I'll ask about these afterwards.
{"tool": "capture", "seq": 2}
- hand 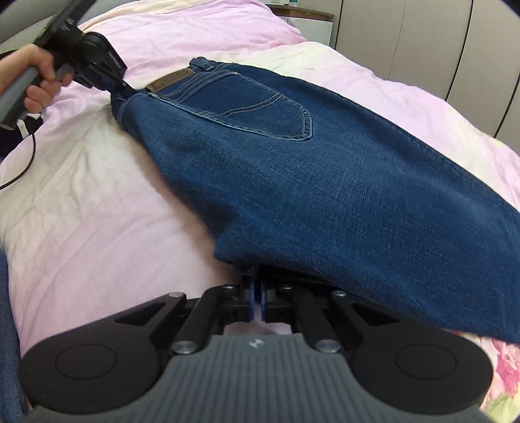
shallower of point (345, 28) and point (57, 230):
Point (57, 230)
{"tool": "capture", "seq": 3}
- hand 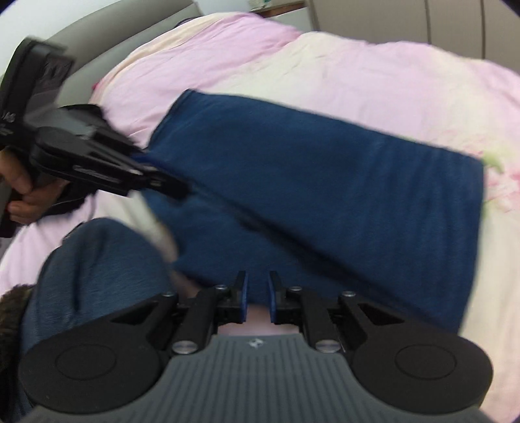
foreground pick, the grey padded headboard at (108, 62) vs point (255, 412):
Point (255, 412)
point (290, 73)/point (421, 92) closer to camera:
Point (421, 92)
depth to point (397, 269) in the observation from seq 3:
6.6 inches
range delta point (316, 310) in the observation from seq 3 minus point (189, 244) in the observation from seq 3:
-6.5 inches
